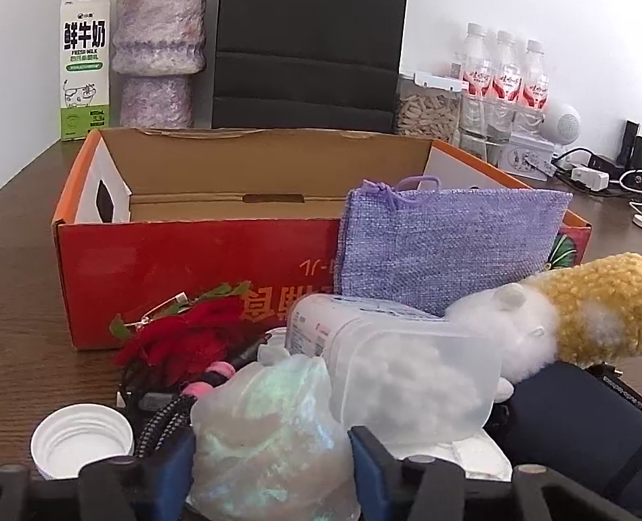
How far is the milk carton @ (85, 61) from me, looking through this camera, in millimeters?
614 millimeters
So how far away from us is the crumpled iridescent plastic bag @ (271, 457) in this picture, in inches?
4.9 inches
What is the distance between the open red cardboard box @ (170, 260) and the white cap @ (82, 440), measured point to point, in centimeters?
9.5 centimeters
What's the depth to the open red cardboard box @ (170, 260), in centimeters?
23.2 centimeters
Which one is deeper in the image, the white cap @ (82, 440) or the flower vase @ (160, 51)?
the flower vase
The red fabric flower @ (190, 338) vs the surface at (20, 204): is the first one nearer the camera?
yes
